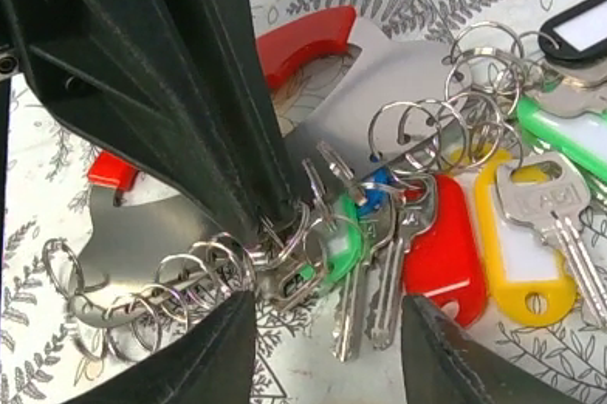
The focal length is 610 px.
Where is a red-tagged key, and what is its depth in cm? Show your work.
Location: (442, 270)
Opposite edges: (404, 262), (475, 245)
Size in the image = sqrt((475 - 404)^2 + (262 - 245)^2) = 73 px
Physical size: about 2.0 cm
Depth = focal length * physical size / size in the image = 610 * 2.0 / 73 = 16.7 cm
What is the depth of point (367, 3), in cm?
23.1
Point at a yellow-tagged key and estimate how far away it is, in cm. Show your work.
Location: (531, 287)
Opposite edges: (477, 180), (551, 325)
Size in the image = sqrt((551 - 477)^2 + (325 - 180)^2) = 163 px
Physical size: about 4.5 cm
Depth = focal length * physical size / size in the image = 610 * 4.5 / 163 = 16.8 cm
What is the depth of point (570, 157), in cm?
17.1
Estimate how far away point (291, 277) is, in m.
0.17
